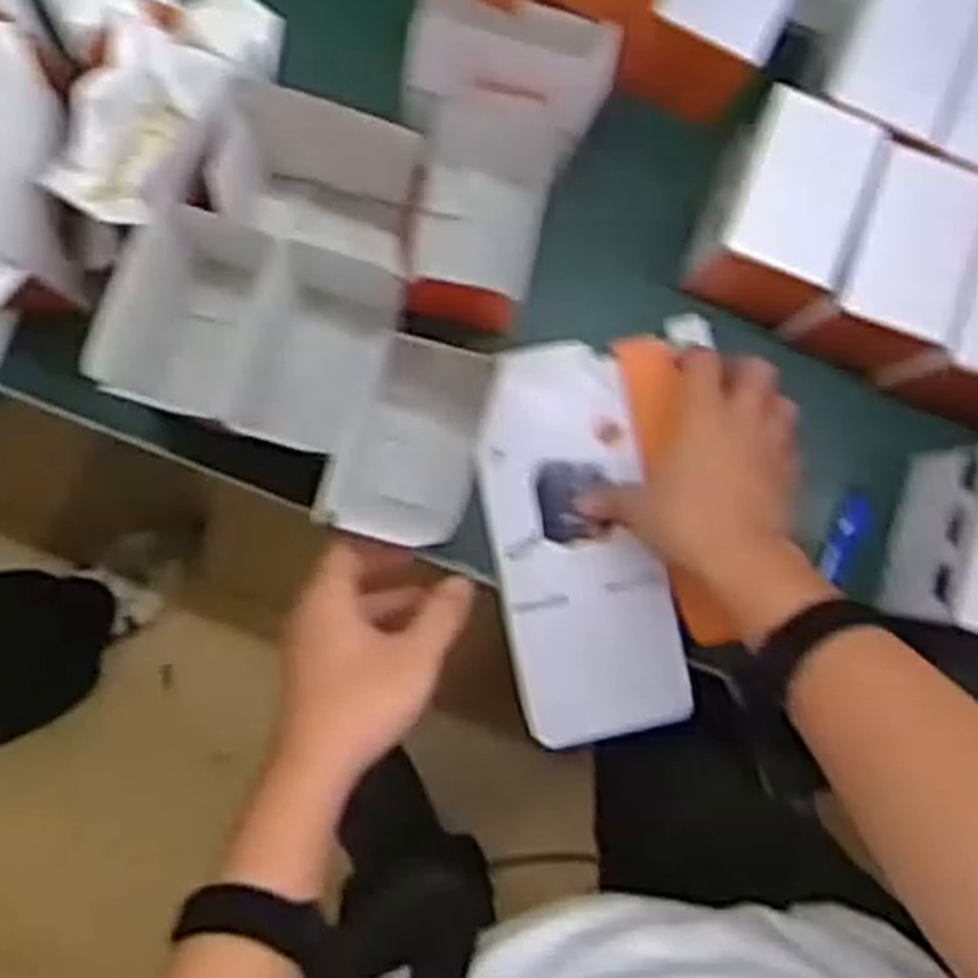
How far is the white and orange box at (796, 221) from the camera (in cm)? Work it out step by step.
Edges: (828, 102), (743, 318)
True span ≈ 13.4 cm
Span in pixels = sqrt((828 - 743)^2 + (318 - 102)^2) = 232 px
Focal length ≈ 1260 px
Distance from the camera = focal length * true span / span in pixels = 1260 * 13.4 / 232 = 72.8 cm
